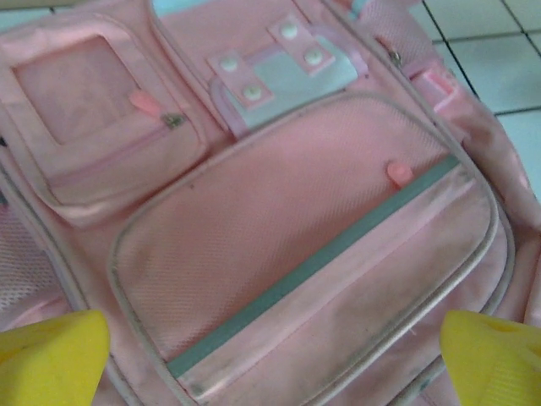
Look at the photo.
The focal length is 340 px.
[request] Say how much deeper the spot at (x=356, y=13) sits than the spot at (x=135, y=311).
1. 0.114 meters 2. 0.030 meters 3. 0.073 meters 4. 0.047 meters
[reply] 1.
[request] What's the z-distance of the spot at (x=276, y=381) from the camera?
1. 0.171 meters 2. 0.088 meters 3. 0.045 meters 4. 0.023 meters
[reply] 1.
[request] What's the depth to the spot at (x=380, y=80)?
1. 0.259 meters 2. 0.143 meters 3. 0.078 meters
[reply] 1.
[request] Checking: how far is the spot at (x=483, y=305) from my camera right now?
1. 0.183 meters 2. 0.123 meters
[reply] 1.
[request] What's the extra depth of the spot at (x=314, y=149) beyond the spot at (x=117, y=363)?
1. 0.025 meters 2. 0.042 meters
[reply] 2.
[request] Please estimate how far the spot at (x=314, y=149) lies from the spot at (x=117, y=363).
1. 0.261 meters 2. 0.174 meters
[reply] 2.
